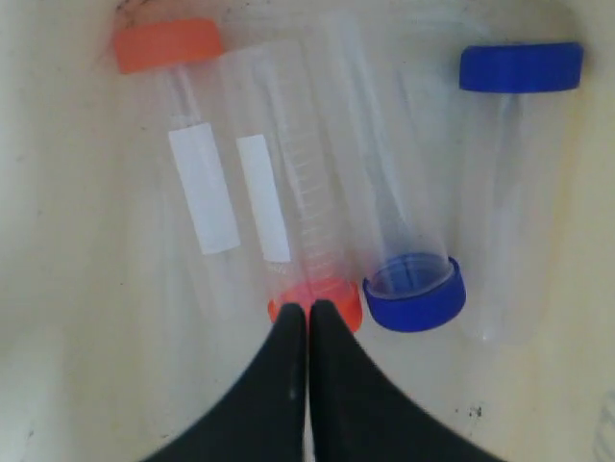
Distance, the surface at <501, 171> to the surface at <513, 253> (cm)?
3.2

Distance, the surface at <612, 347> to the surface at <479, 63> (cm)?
9.2

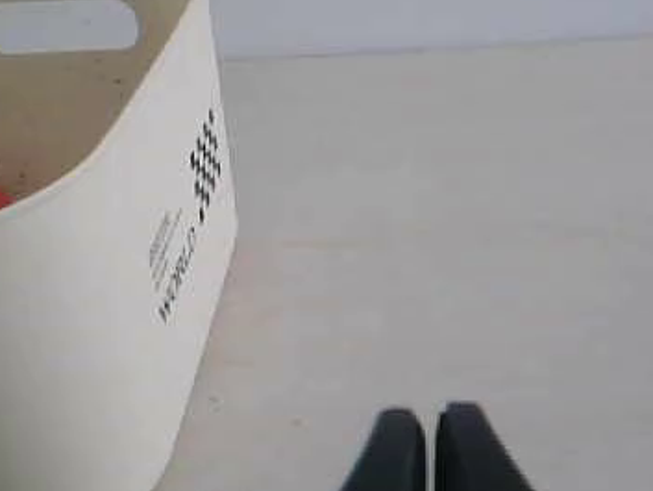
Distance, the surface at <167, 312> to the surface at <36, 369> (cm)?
6.8

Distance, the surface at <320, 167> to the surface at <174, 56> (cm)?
20.4

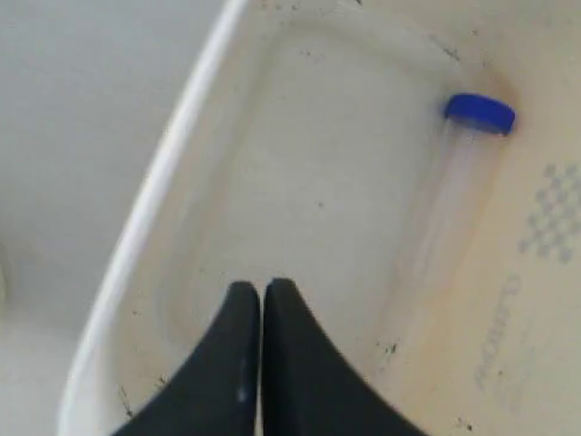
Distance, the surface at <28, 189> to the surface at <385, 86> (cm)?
19.6

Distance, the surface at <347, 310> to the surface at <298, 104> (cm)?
11.6

